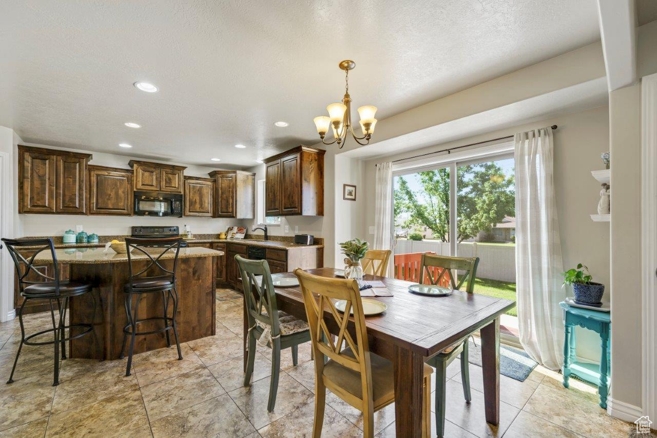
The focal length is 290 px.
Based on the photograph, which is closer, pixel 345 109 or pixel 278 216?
pixel 345 109

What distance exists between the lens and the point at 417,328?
1.34 m

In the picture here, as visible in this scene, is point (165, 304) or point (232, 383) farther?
point (165, 304)

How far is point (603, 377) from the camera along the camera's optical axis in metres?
1.96

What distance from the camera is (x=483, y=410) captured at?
1.91 meters

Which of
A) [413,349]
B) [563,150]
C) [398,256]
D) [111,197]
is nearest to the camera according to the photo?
[413,349]

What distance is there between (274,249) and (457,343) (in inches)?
119

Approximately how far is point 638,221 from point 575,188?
85 centimetres

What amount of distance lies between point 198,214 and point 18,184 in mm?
2460

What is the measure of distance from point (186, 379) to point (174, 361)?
40 cm

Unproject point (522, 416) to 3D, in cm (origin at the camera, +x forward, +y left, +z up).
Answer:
(186, -126, -127)

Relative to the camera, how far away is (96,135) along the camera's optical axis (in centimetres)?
399

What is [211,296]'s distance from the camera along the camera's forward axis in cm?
318

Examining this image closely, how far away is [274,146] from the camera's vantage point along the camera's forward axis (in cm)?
452

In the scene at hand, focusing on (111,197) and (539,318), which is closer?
(539,318)

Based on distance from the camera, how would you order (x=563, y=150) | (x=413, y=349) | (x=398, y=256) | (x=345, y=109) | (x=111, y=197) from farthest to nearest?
(x=111, y=197)
(x=398, y=256)
(x=563, y=150)
(x=345, y=109)
(x=413, y=349)

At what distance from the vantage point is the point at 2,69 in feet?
7.44

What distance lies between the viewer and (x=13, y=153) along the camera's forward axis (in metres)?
3.71

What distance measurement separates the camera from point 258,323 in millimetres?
2045

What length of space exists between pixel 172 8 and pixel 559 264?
348 cm

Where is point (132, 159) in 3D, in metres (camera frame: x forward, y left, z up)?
(5.16, 3.51, 1.06)

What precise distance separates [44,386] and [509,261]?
4.26 m

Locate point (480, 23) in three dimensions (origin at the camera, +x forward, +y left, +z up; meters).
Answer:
(1.79, -0.94, 1.21)
